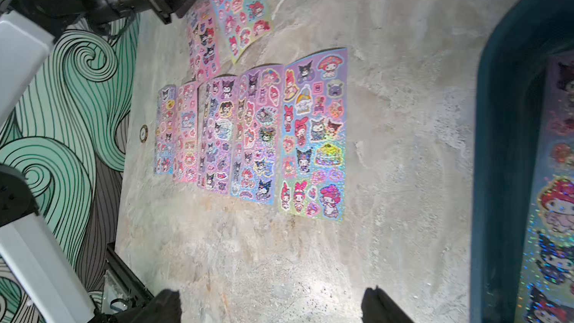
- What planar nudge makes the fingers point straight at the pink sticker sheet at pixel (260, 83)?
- Left 1.0 cm; up 1.5 cm.
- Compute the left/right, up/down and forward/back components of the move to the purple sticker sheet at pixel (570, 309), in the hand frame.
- Right 17.8 cm; down 5.5 cm; forward 3.6 cm.
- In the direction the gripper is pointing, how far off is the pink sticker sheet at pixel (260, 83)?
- ~27.8 cm.
